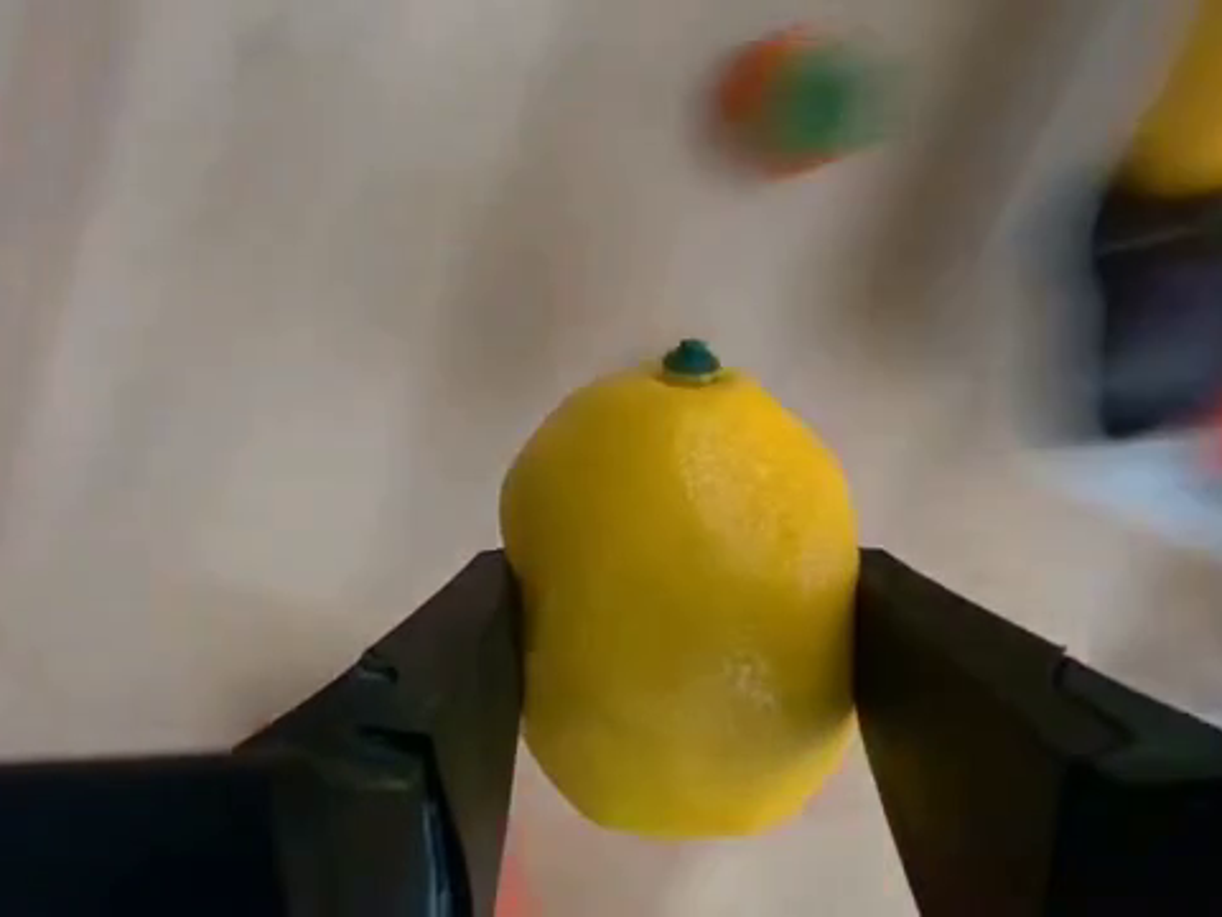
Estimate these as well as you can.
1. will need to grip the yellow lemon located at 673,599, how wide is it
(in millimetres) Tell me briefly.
38 mm wide.
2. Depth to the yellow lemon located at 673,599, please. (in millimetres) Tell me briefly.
Approximately 89 mm.
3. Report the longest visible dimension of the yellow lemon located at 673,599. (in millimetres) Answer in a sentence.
It's 57 mm long.
